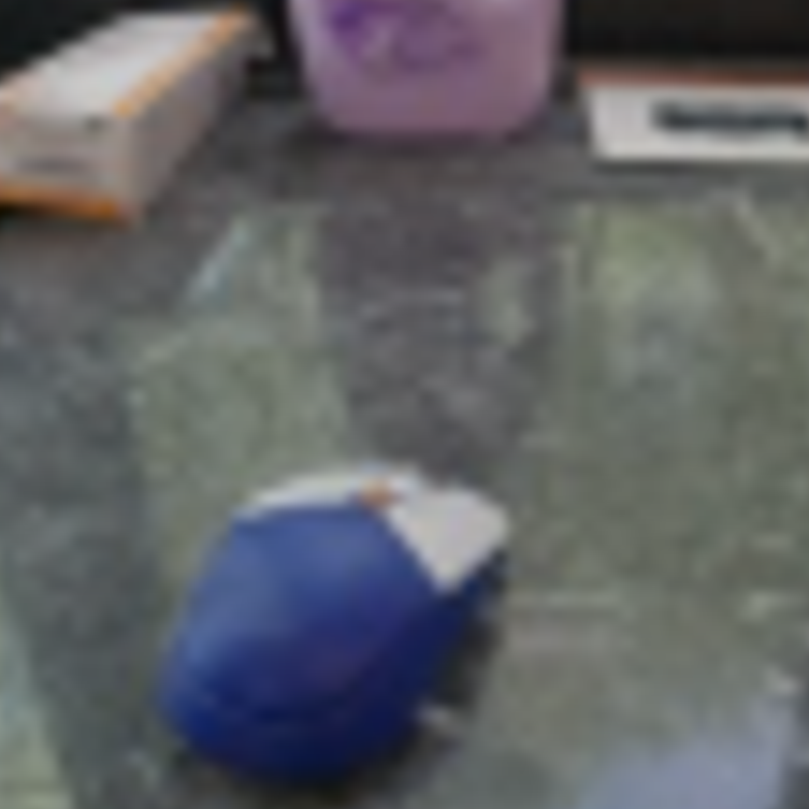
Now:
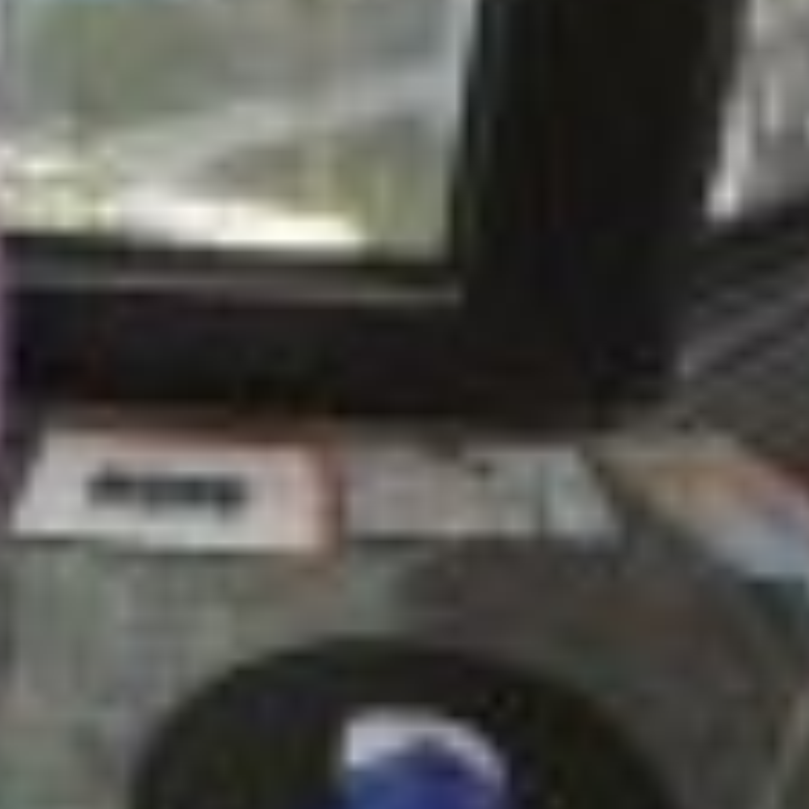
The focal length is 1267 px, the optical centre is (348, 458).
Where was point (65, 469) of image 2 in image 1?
[621, 108]
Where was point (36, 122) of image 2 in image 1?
out of view
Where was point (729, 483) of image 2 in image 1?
out of view
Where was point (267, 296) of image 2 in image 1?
out of view
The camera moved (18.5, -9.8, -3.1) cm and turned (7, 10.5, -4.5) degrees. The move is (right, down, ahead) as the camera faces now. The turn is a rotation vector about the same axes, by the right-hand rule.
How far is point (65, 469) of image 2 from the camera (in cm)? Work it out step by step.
In image 1: (621, 108)
Lens distortion: too large to triangulate
Depth by eye ≈ 67.3 cm
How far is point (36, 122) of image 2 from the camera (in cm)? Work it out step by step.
In image 1: out of view, so can't triangulate
Depth by eye ≈ 71.3 cm
